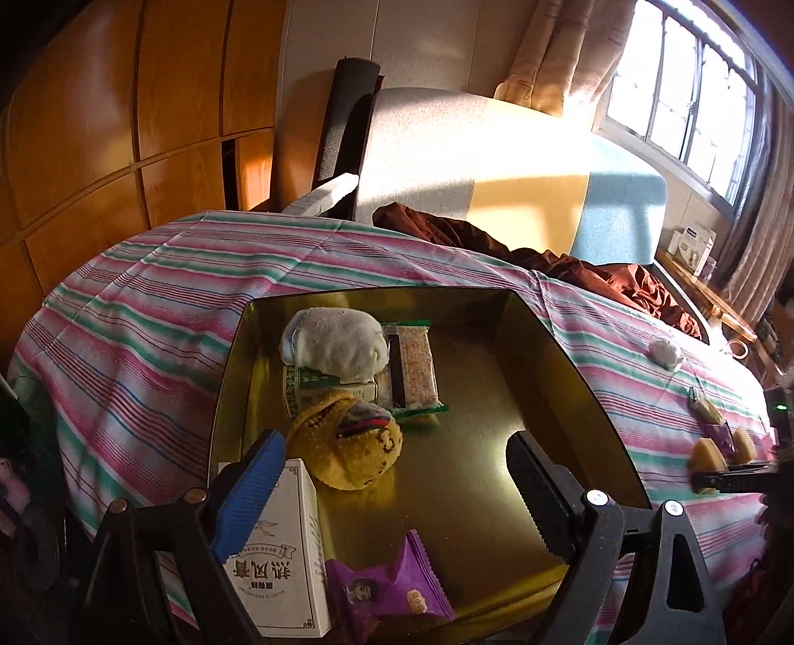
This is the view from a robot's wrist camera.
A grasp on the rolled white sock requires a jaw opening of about 5 cm.
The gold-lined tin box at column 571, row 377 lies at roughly 23 cm from the camera.
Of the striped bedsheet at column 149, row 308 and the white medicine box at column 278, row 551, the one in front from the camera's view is the white medicine box.
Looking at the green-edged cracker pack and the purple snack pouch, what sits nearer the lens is the purple snack pouch.
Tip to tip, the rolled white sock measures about 8 cm.
